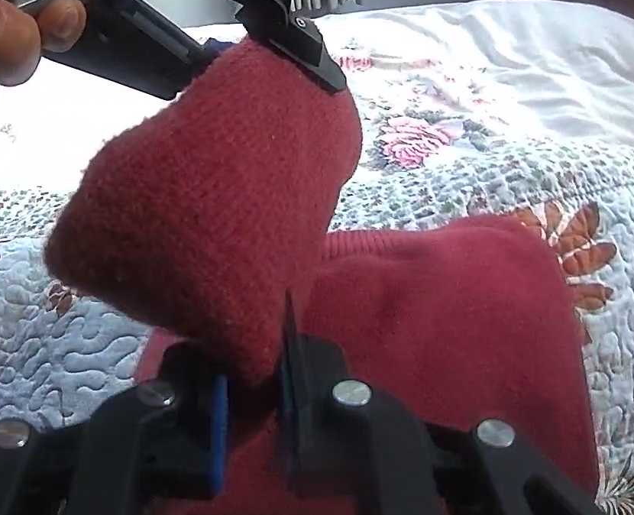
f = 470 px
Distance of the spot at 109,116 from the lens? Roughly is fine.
37 in.

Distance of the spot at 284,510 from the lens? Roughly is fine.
9 in.

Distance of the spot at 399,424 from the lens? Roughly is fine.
3 in.

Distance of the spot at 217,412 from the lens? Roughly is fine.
3 in.

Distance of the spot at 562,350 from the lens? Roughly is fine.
11 in.

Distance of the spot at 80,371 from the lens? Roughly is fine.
12 in.

